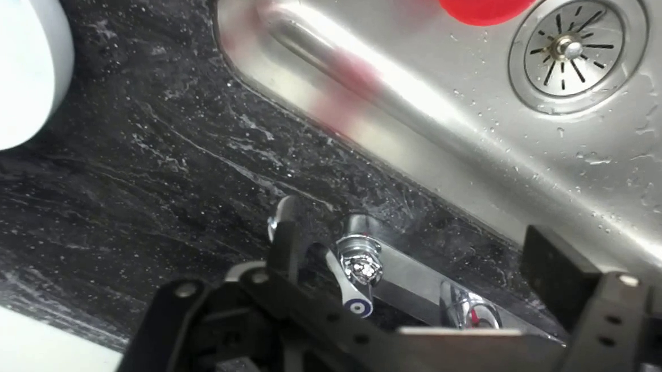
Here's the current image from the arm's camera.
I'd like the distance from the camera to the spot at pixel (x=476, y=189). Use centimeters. Looks like 37.7 cm.
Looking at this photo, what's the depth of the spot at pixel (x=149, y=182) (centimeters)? 29.2 cm or so.
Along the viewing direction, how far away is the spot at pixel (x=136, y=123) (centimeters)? Its depth is about 27.0 cm.
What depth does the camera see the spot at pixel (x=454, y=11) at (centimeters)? The camera is 27.1 cm from the spot at pixel (x=454, y=11).
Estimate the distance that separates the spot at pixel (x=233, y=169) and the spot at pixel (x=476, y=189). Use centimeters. Around 21.9 cm.
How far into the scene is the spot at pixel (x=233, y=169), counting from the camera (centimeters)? Somewhere near 28.4 cm.
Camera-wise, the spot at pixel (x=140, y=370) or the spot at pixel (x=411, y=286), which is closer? I'd say the spot at pixel (x=140, y=370).
